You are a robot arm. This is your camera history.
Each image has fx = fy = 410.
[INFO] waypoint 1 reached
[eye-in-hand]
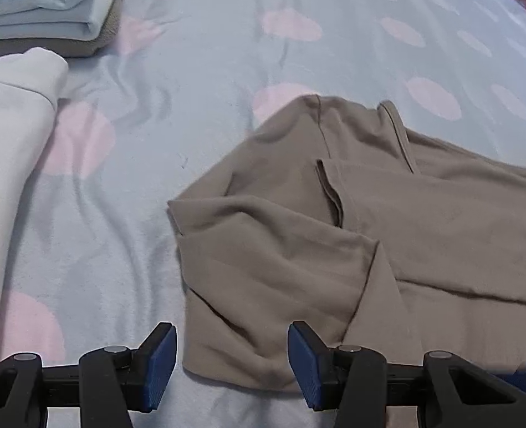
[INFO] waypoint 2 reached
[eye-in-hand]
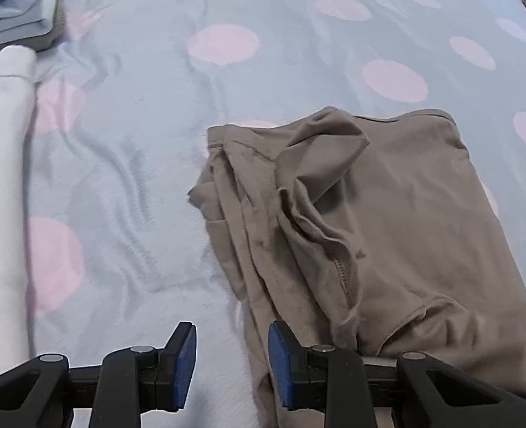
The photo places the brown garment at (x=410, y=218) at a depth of 26 cm.
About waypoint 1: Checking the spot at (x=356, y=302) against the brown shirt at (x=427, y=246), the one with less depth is the spot at (x=356, y=302).
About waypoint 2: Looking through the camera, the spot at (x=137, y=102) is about 33 cm away.
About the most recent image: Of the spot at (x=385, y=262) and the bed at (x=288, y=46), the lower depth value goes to the spot at (x=385, y=262).
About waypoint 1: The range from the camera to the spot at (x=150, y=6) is 39 cm.
